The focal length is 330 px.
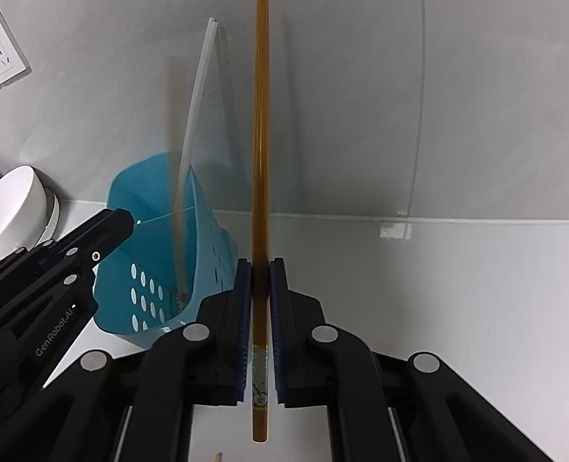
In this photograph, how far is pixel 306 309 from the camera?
0.097 metres

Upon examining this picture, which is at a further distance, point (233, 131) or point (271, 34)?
point (233, 131)

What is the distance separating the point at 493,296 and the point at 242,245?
268 mm

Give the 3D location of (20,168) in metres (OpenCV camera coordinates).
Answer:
(-0.446, -0.091, 0.413)

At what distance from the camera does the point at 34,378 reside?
87 mm

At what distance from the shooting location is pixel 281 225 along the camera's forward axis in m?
0.360

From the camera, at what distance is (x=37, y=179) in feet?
1.318

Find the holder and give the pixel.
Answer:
[160,215]

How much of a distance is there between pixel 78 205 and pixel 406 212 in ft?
1.583

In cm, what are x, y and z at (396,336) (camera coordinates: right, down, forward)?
(10.0, 9.6, 26.9)

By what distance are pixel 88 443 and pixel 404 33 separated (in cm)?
24.4

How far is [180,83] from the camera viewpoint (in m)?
0.244

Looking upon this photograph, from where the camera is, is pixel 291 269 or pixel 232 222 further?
pixel 232 222

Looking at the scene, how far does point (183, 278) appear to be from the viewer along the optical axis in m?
0.289

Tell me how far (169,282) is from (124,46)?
216 mm

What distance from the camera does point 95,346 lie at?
1.026ft

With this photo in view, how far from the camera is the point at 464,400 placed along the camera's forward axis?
0.059 m

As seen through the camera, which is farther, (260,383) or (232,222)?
(232,222)

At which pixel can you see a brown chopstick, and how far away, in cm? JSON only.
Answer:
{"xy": [261, 140], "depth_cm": 12.8}
